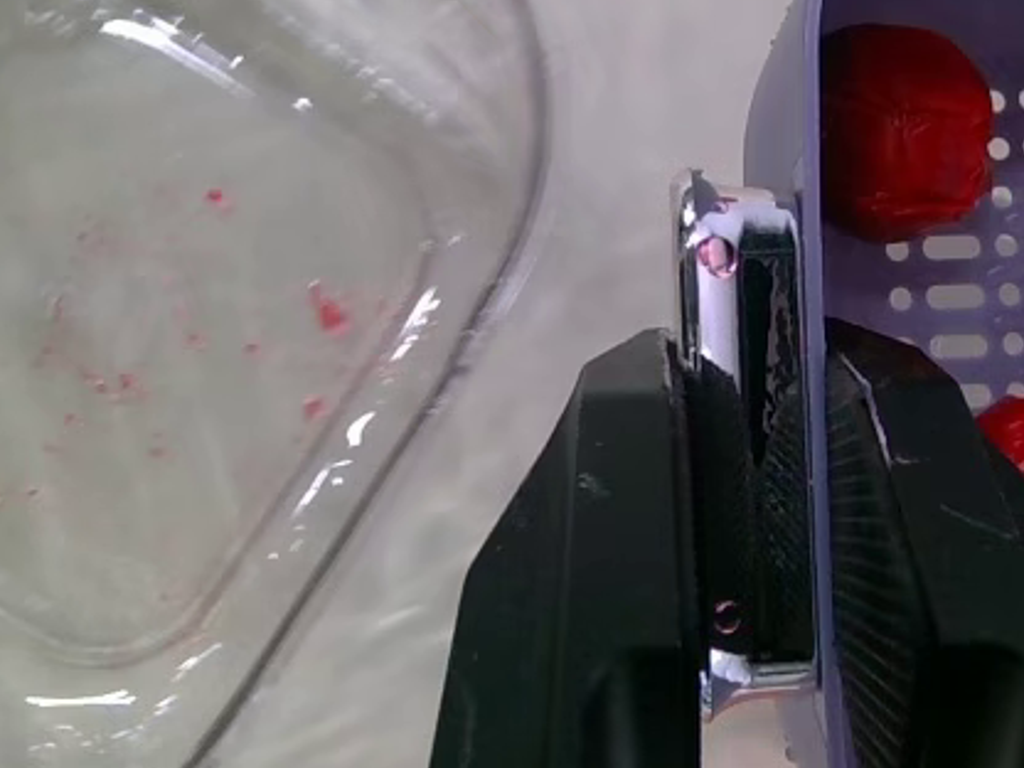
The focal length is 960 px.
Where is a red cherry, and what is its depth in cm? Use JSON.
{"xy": [904, 102], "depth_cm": 12.6}
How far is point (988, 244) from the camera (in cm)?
14.8
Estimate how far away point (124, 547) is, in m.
0.17
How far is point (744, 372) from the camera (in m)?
0.08
